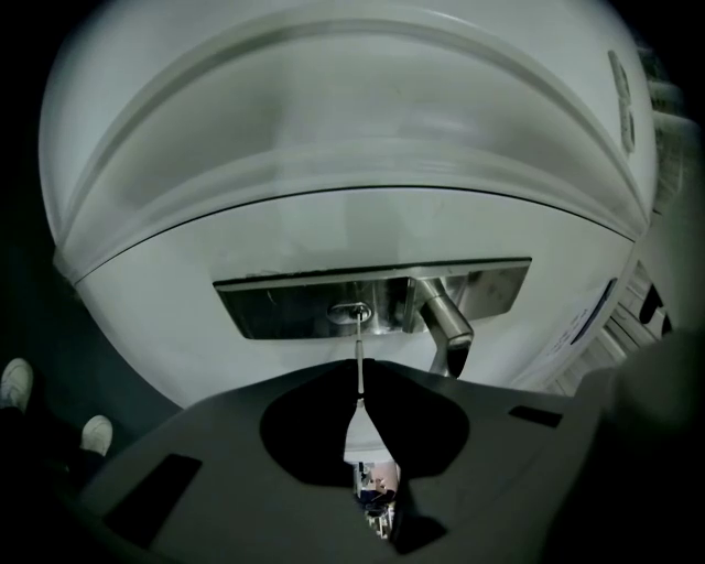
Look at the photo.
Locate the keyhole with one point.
350,313

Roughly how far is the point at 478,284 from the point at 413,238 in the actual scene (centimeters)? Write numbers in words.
Eight centimetres.

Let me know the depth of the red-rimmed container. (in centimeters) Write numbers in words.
Not found.

